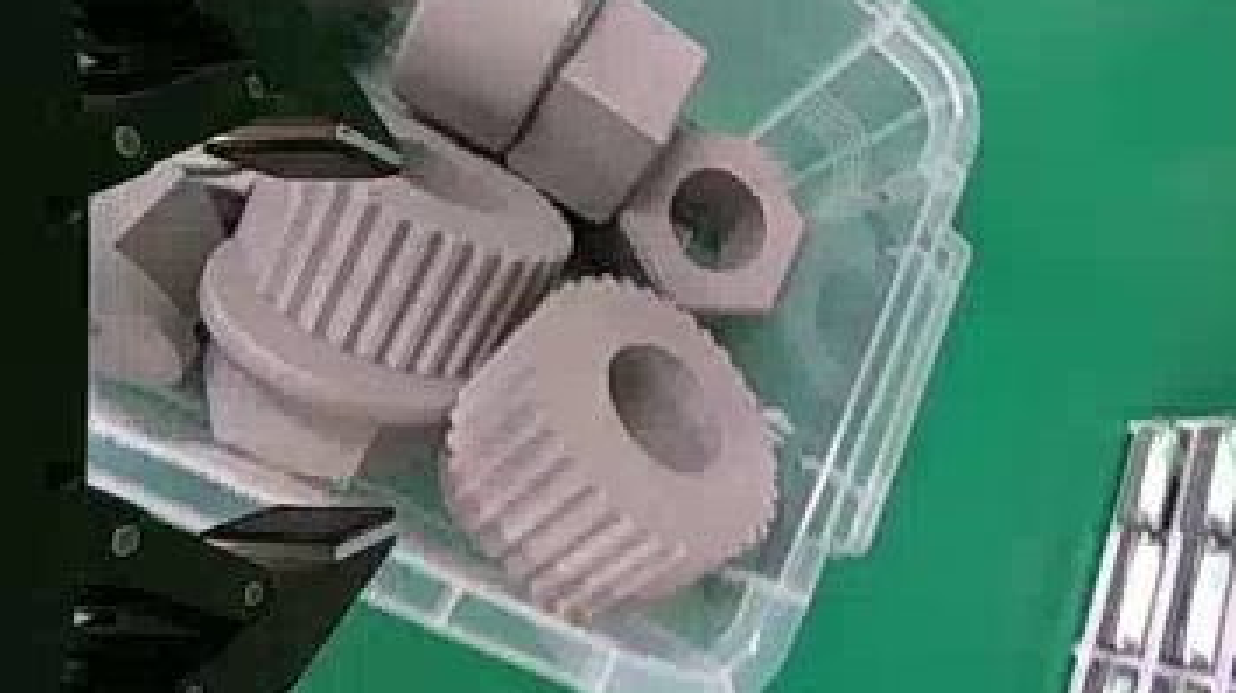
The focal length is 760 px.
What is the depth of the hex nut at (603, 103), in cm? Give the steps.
Real size: about 4.8 cm
Opposite edges: (557, 73), (665, 145)
Apparent size = sqrt((665 - 557)^2 + (145 - 73)^2) = 130 px
Depth = focal length * real size / apparent size = 760 * 4.8 / 130 = 28.1 cm
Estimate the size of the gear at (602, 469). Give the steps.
Real size: about 10.7 cm
Opposite edges: (505, 567), (721, 351)
Apparent size = sqrt((721 - 505)^2 + (567 - 351)^2) = 305 px
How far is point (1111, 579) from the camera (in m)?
0.489
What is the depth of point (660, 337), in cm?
26.9
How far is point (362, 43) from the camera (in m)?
0.338
